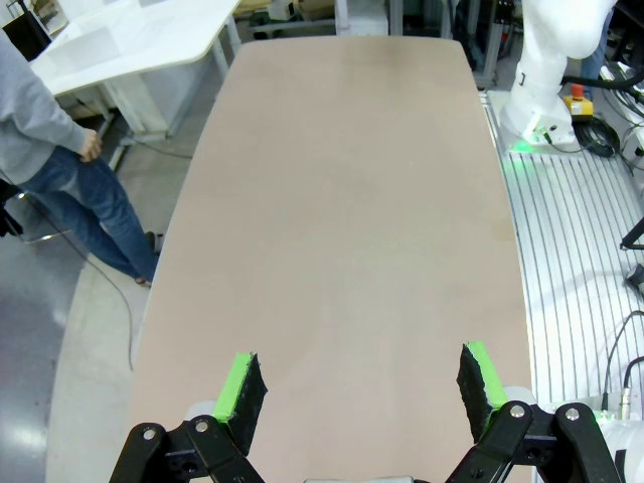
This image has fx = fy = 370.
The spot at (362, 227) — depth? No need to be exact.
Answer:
The depth is 58cm.
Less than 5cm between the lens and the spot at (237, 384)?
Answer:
no
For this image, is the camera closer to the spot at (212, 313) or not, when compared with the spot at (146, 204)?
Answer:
yes
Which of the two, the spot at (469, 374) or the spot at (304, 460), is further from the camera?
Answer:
That would be the spot at (304, 460).
